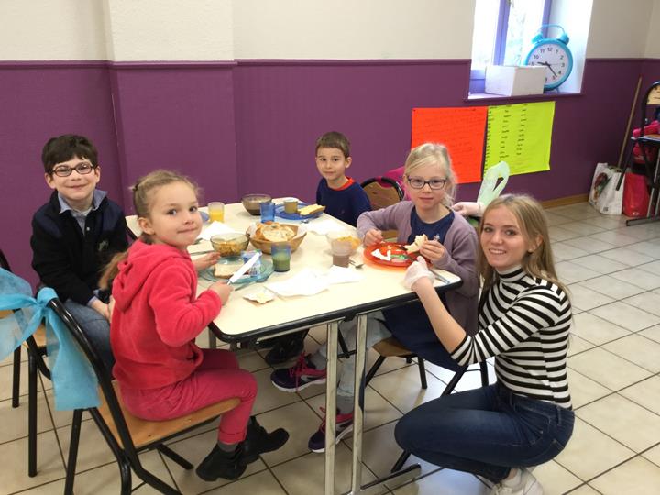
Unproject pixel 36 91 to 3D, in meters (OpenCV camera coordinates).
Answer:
(-1.49, -0.79, 2.83)

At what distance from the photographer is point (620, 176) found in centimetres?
495

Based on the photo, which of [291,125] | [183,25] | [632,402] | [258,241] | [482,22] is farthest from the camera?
[482,22]

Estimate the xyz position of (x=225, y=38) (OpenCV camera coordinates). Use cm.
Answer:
(-56, -113, 303)

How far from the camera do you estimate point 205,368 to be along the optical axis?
1.69 metres

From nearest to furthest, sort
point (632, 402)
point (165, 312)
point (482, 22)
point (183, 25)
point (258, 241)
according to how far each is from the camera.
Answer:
point (165, 312)
point (258, 241)
point (632, 402)
point (183, 25)
point (482, 22)

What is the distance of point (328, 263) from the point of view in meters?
1.87

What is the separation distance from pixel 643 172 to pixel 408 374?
3675 millimetres

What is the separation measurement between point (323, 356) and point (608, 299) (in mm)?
1967

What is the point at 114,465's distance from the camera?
77.2 inches

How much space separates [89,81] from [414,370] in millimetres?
2225

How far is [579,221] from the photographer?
491 cm

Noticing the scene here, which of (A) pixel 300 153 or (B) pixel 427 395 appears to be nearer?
(B) pixel 427 395

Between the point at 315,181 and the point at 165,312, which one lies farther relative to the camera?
the point at 315,181

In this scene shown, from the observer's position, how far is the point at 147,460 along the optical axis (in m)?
1.98

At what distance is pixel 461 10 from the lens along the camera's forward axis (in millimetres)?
4031

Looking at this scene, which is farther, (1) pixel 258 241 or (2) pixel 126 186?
(2) pixel 126 186

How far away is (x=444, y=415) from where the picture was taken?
1.60 meters

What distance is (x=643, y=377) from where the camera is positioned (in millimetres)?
2559

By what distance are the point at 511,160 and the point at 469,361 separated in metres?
3.54

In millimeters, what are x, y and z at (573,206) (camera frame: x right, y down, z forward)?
(2330, -391, 5344)

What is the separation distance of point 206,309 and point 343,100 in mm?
2636

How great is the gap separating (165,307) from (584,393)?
1.91 metres
